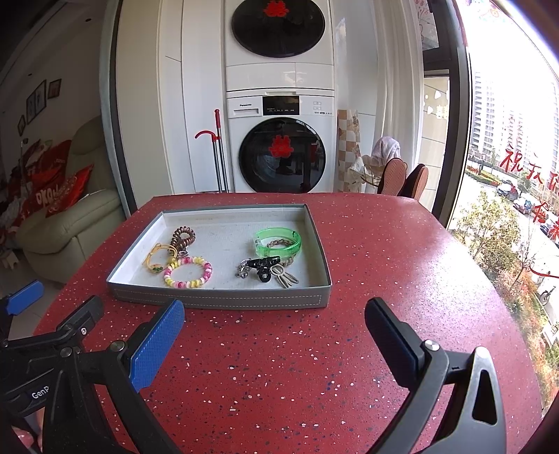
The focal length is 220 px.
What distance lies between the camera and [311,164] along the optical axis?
1163 millimetres

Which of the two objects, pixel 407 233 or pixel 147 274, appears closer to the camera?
pixel 147 274

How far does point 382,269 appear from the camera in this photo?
0.283 m

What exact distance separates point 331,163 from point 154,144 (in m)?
0.960

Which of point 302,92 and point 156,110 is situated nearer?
point 156,110

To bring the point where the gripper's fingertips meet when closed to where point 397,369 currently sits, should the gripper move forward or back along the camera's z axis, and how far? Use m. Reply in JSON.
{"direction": "back", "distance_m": 0.063}

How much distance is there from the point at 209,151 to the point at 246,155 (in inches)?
8.86

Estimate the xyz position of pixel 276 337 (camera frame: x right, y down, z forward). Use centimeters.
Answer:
(0.3, 10.2, 20.6)

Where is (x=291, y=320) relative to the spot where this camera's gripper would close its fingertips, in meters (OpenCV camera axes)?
(0.019, 0.053, 0.095)

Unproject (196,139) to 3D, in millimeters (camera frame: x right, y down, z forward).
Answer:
(-453, -583, 1110)

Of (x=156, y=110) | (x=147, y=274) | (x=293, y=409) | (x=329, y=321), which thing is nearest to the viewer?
(x=293, y=409)

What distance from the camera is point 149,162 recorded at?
880mm

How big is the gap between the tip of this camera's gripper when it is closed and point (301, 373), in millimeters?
100

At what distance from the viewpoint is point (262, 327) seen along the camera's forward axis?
21.7cm

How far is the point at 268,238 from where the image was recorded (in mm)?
354

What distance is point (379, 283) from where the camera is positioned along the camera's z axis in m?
0.261

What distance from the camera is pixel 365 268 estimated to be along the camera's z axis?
0.289 m

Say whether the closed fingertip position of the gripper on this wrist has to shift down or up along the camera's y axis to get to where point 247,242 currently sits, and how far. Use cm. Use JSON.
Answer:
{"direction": "up", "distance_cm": 3.0}

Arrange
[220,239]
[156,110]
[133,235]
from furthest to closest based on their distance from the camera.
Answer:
[156,110] → [133,235] → [220,239]

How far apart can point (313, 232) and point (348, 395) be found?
0.739ft

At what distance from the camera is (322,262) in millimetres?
262

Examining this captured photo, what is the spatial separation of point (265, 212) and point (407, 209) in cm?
34.2

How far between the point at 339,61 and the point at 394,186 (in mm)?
895

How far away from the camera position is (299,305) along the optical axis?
231 millimetres

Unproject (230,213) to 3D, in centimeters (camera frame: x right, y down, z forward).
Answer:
(-8.0, -4.7, 39.6)

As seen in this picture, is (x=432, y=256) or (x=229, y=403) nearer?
(x=229, y=403)

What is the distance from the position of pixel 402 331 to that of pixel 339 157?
129.2 cm
